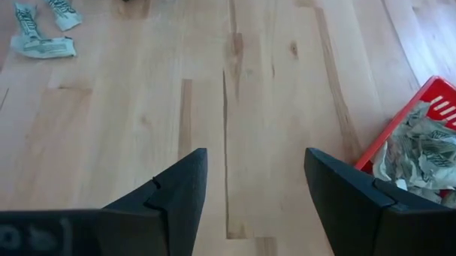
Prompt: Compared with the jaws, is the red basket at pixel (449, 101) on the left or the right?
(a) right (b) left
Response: a

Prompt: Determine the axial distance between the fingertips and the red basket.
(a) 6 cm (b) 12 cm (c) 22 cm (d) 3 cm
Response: b

